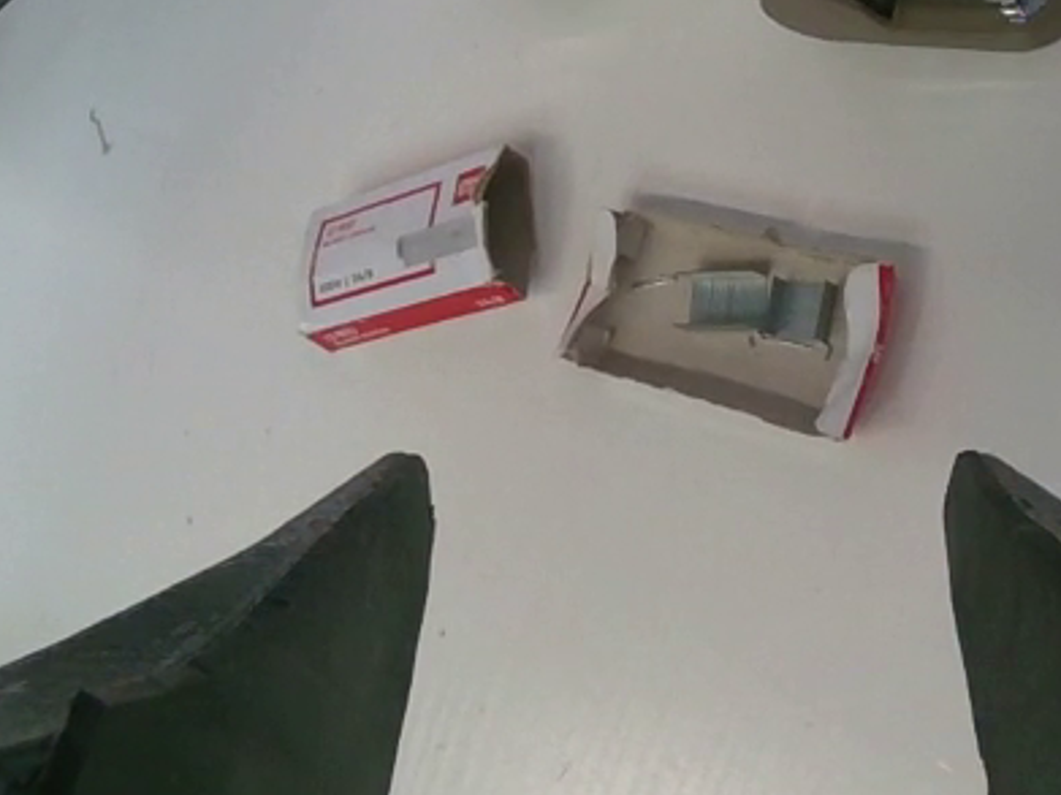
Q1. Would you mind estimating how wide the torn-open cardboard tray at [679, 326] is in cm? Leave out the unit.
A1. 4.3

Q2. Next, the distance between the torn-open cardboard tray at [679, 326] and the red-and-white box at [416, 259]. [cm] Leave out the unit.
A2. 7.3

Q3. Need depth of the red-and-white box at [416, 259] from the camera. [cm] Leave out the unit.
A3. 29.1

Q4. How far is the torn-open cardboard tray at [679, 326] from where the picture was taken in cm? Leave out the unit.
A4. 26.6

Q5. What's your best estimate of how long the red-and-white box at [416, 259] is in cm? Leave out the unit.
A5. 6.3

